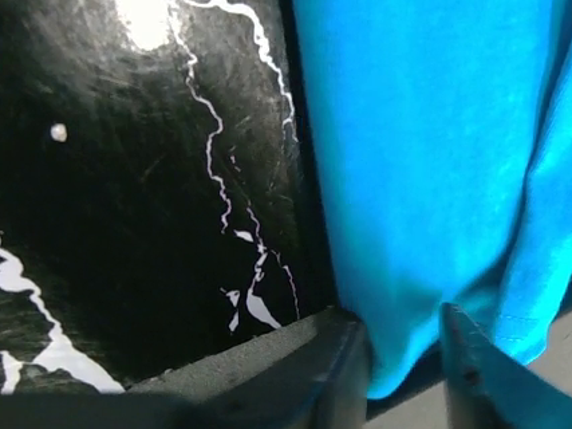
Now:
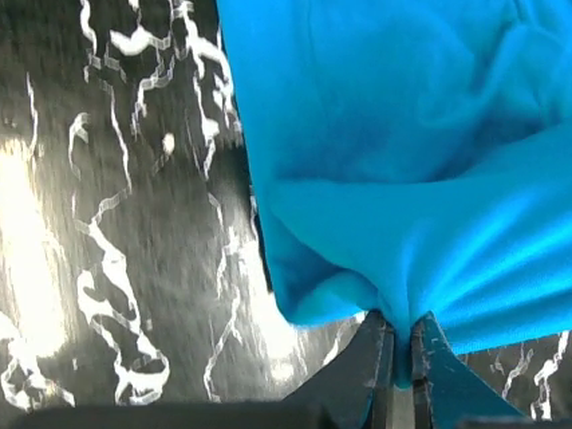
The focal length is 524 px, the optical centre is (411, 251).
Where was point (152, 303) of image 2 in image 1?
out of view
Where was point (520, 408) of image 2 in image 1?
on the gripper
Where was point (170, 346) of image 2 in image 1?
out of view
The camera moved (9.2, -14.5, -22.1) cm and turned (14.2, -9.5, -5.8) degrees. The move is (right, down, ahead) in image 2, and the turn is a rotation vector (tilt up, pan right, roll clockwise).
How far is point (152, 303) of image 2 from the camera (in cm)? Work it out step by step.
In image 1: out of view, so can't triangulate
Depth ~ 27.4 cm
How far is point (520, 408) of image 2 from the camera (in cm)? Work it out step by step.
In image 1: it moves with the camera, so can't triangulate
Depth ~ 7.7 cm
